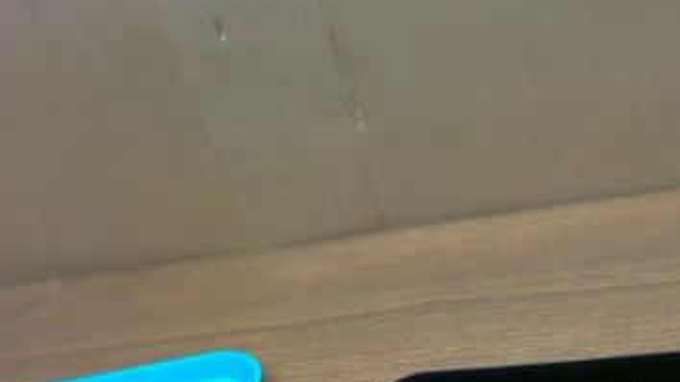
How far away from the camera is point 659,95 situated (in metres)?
0.53

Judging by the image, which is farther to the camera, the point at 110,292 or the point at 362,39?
the point at 110,292

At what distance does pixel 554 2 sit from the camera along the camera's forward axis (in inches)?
20.86

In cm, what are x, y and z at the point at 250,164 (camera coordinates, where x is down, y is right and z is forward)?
(-2.6, -8.7, 65.9)

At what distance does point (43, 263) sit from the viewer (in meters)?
0.78

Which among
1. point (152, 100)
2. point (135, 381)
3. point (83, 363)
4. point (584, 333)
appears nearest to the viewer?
point (584, 333)

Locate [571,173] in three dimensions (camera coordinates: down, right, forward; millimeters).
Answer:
(-18, 225, 584)

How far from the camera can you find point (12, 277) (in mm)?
800

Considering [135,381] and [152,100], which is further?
[152,100]

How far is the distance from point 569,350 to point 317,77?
348 millimetres

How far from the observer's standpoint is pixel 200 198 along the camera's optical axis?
69.0 centimetres

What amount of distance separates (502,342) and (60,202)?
528 mm

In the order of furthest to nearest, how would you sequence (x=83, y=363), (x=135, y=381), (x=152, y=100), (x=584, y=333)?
(x=152, y=100)
(x=83, y=363)
(x=135, y=381)
(x=584, y=333)

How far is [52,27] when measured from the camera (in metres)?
0.65

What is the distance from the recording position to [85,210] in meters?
0.73

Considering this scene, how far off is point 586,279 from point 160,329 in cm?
37.7

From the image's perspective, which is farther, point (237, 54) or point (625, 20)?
point (237, 54)

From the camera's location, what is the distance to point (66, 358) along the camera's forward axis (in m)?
0.58

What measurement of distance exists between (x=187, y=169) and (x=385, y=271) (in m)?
0.24

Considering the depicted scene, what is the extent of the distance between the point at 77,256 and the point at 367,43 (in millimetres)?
425

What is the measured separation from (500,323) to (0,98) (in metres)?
0.55

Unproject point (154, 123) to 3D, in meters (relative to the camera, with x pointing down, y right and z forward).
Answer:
(-0.065, -0.180, 0.666)

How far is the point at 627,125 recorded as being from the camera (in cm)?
55.2
